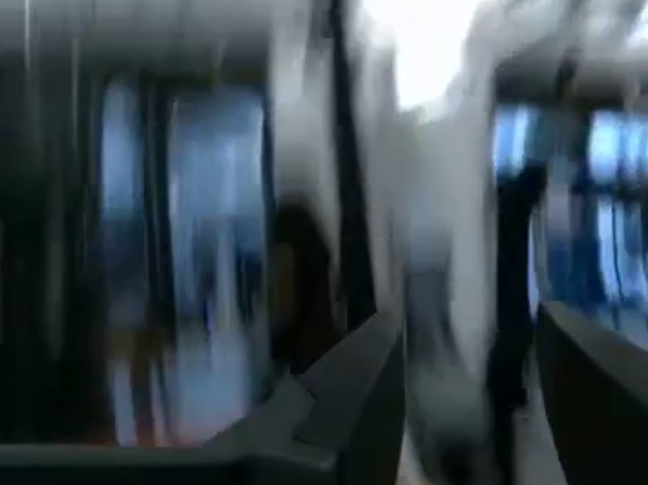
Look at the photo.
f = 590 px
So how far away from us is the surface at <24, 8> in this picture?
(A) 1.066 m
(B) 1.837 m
(A)
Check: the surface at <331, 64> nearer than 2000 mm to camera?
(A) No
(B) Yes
(B)
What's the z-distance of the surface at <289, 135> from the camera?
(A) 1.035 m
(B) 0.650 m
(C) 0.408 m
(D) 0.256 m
(A)
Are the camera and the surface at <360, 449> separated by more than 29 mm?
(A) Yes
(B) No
(A)
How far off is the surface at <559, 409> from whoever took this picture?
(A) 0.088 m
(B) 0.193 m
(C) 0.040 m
(A)
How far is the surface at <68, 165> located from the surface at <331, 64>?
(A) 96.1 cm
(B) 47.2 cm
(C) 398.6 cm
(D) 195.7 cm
(B)
